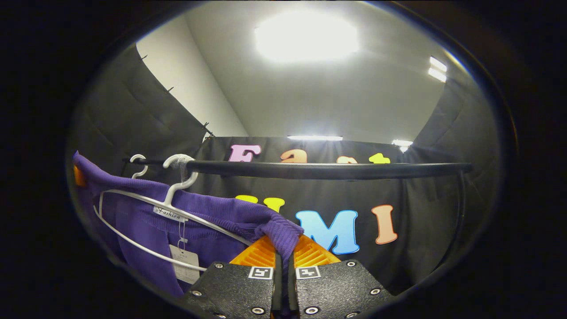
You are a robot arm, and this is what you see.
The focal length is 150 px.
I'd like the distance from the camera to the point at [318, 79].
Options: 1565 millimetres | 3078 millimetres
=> 1565 millimetres
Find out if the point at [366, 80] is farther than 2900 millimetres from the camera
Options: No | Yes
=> No
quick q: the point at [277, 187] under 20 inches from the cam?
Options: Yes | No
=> No
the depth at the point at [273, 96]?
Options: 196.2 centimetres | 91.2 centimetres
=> 196.2 centimetres
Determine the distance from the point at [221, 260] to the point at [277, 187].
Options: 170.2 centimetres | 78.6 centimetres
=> 78.6 centimetres
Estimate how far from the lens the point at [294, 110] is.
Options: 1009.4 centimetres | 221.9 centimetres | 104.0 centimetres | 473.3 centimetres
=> 221.9 centimetres
